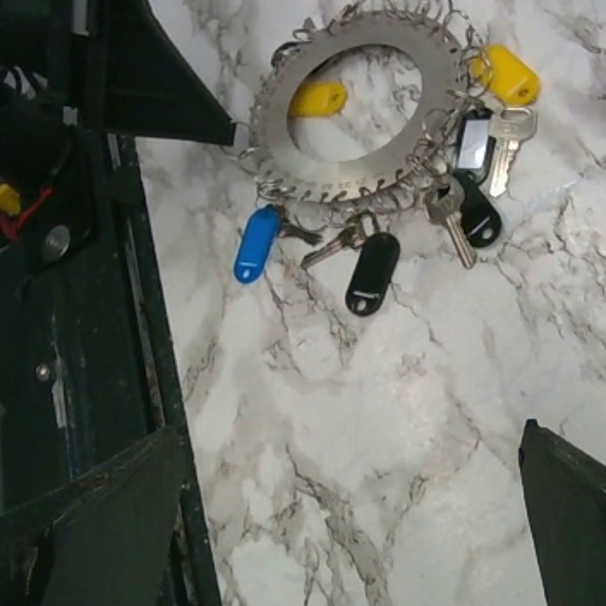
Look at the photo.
[request] If the camera were level and pointing due south, would the yellow-capped key at 512,81 be toward the east or west?
[reply] west
[request] To approach the yellow-capped key at 512,81 from the side facing the blue-capped key at 263,227, do I come in from the left or right, in the camera view?
[reply] left
[request] Counting items across the picture from one side, which side, right or left, should you count from for the blue-capped key at 263,227 to be counted before the black key at 378,258?
[reply] left
